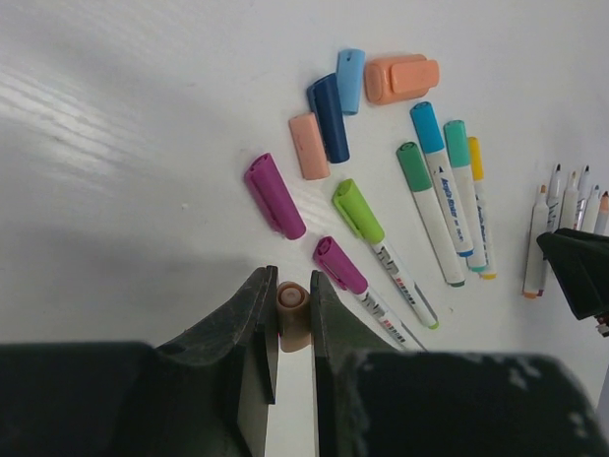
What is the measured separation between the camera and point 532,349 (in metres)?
0.423

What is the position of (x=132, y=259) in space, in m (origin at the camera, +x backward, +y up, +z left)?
(-0.146, -0.012, 0.065)

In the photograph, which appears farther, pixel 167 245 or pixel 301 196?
pixel 301 196

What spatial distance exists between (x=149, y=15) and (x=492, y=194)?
0.906ft

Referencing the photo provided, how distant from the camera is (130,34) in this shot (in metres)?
0.134

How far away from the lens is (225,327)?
0.088 m

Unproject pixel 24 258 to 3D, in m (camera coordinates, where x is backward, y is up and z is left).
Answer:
(-0.125, -0.010, 0.091)

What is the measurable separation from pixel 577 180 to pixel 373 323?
34.6 cm

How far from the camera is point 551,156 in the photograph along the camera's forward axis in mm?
375

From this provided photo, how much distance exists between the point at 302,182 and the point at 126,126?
0.272 ft

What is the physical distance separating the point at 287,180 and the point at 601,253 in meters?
0.284

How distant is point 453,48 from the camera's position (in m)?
0.250

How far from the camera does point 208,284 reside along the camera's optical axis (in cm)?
16.7

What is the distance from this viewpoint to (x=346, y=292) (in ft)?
0.727

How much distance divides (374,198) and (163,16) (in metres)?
0.138

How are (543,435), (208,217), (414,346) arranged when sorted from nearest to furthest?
(543,435), (208,217), (414,346)

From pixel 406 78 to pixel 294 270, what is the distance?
0.116m

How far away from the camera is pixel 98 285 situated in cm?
14.0

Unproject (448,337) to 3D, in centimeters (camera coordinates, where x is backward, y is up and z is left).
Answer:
(-30.2, -8.6, -11.4)

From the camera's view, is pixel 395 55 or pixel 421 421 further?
pixel 395 55

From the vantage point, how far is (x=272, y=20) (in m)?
0.167

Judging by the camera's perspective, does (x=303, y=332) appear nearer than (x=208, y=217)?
Yes

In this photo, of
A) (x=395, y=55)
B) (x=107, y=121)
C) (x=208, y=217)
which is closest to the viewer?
(x=107, y=121)
